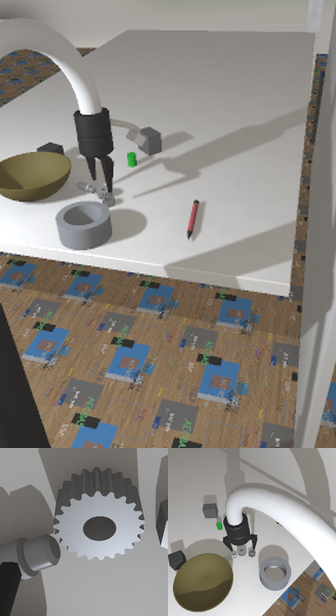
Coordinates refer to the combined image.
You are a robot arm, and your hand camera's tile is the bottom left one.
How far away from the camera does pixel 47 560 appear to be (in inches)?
5.38

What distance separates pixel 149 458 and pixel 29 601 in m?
0.11

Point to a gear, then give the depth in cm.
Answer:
(97, 502), 11.4 cm

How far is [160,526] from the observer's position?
0.14 metres

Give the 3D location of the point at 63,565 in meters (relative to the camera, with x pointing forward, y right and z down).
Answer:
(0.164, -0.011, 0.017)

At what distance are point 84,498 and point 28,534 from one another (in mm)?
47

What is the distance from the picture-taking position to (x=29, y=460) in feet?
0.40

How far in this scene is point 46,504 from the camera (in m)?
0.14

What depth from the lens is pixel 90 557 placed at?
0.442 feet

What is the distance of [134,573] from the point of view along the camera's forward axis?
169 millimetres

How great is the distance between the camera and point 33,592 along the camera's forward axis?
18.0 centimetres

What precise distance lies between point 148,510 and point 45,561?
0.05 meters

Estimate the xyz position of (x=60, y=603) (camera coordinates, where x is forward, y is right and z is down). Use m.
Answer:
(0.187, -0.014, 0.043)

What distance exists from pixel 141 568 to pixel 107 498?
66 mm

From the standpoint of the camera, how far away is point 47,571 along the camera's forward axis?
0.17 m
